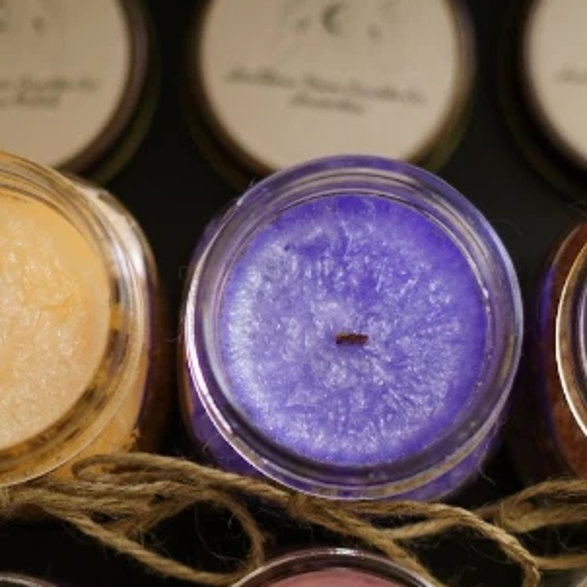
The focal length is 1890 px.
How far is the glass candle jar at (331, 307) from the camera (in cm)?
40.1
